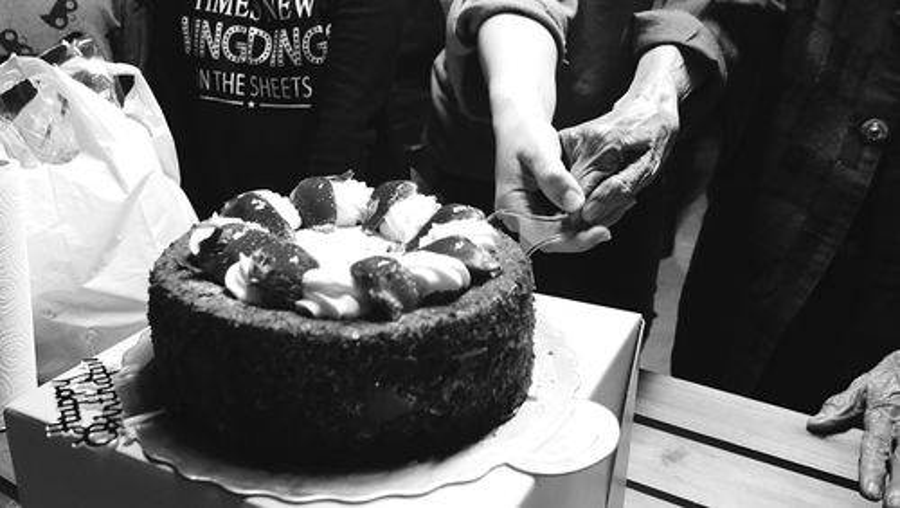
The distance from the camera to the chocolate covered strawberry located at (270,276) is 0.788 m.
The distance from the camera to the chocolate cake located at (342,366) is 0.772 m.
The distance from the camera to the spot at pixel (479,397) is 0.815 m.
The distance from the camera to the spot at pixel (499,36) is 1.117 m.
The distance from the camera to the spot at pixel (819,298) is 1.176 m.
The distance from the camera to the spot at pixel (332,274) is 0.785 m.
